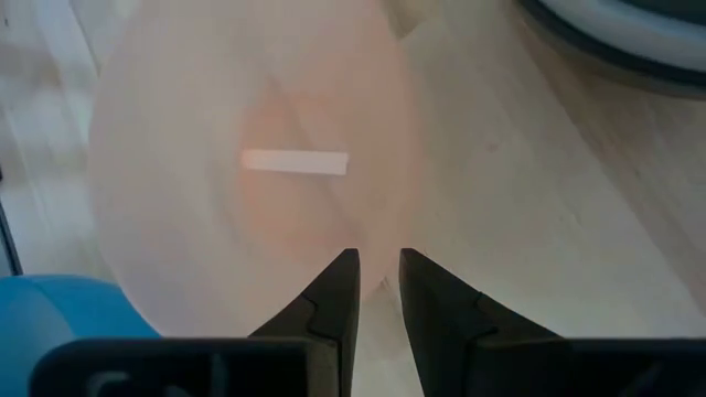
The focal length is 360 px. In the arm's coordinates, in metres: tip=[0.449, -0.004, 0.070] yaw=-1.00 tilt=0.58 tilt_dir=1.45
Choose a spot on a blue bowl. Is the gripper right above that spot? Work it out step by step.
Blue bowl: pixel (61, 314)
Going straight down, the gripper lands at: (441, 239)
Error right in the image ≈ -0.198 m
Error up in the image ≈ -0.047 m
Image right, in the arm's axes = (cos(yaw), sin(yaw)) = (cos(-1.00), sin(-1.00)) = (0.540, -0.841)
Image up, in the arm's axes = (-sin(yaw), cos(yaw)) = (0.841, 0.540)
Move = error right · image right + error up · image up = -0.198 · (0.540, -0.841) + (-0.047) · (0.841, 0.540) = (-0.146, 0.141) m
New position = tip + move = (0.449, -0.004) + (-0.146, 0.141) = (0.303, 0.137) m
Distance to move = √((-0.146)² + 0.141²) = 0.203 m
Lined up (within 0.02 m)? 0.203 ≥ 0.02, so no
